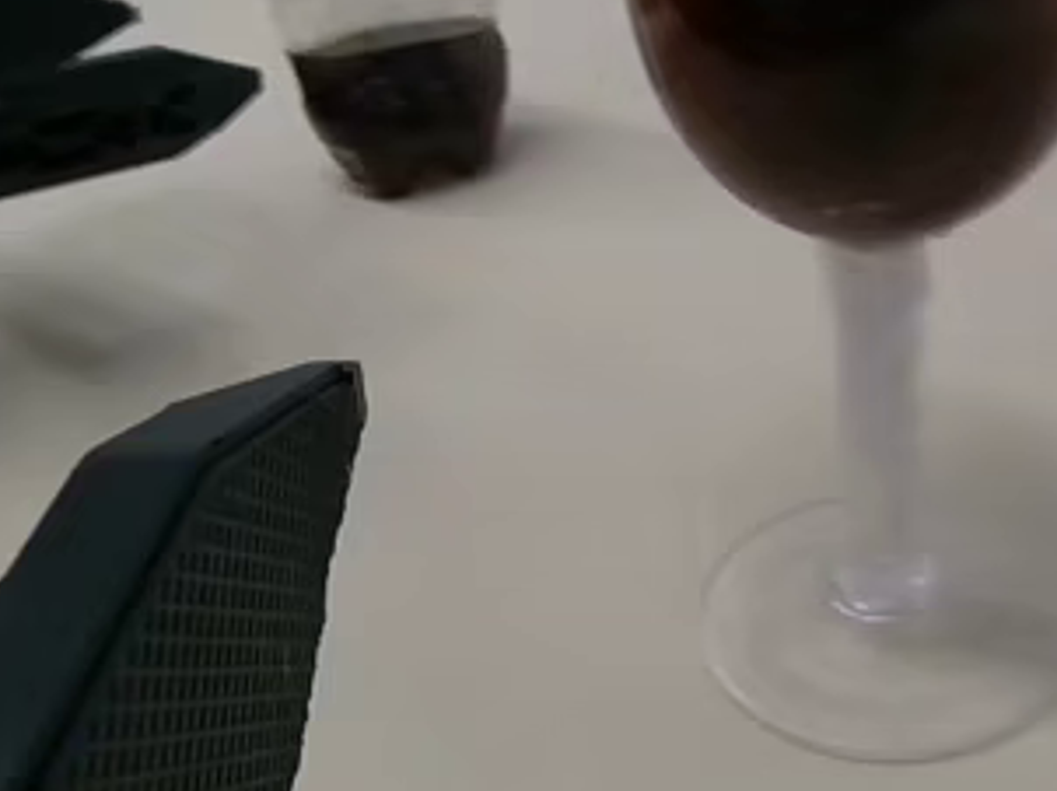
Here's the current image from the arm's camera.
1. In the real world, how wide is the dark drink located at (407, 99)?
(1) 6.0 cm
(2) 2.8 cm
1
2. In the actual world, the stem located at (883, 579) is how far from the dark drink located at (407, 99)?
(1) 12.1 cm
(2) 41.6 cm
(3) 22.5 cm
3
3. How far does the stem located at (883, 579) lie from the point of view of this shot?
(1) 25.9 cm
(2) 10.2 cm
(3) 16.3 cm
1
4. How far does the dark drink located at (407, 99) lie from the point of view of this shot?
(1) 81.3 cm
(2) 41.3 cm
2
